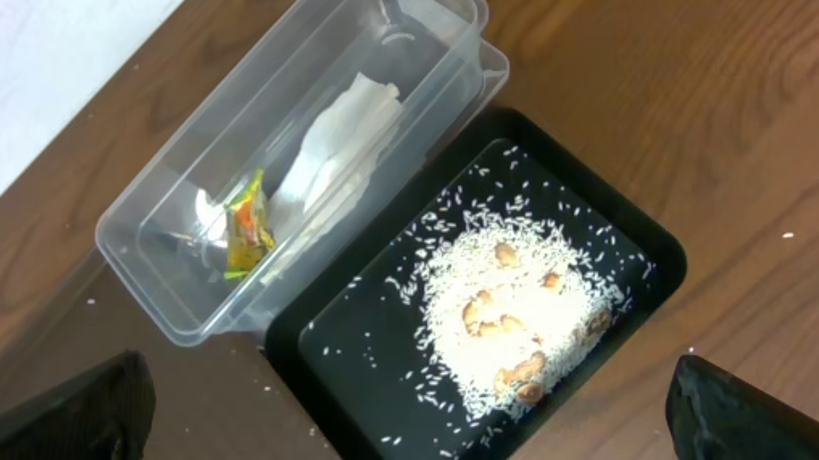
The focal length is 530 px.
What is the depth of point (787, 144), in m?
0.384
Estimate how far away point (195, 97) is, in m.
0.530
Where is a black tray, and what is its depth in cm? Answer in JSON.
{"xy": [340, 351], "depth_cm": 42.3}
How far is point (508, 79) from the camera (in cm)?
45.3
